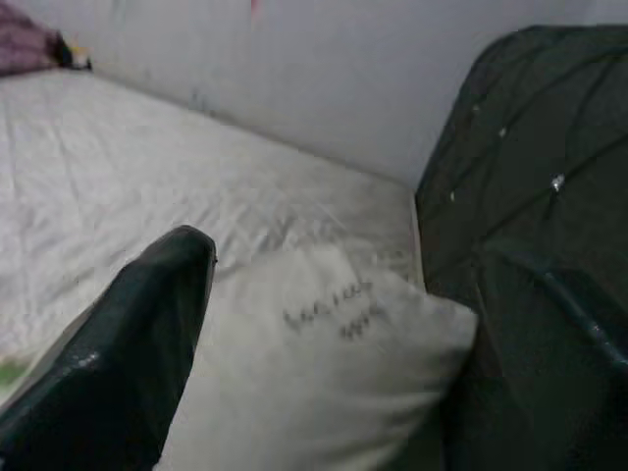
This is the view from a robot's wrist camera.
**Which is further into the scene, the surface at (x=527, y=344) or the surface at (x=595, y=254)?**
surface at (x=595, y=254)

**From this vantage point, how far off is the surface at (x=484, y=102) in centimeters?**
90.1

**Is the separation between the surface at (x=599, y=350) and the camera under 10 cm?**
yes

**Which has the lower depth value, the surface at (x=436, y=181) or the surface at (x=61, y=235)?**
surface at (x=61, y=235)

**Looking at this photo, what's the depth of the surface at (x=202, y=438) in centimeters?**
31.0

